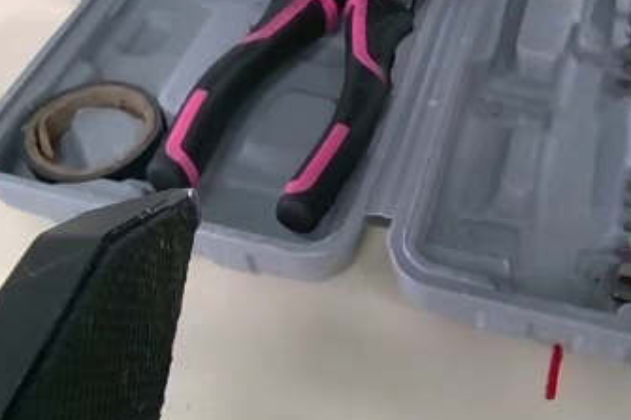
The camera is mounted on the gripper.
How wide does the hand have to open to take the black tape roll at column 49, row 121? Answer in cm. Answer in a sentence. Width-wise, the black tape roll at column 49, row 121 comes in at 4.4 cm.
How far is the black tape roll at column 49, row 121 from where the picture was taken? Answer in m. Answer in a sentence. The z-distance from the camera to the black tape roll at column 49, row 121 is 0.236 m.
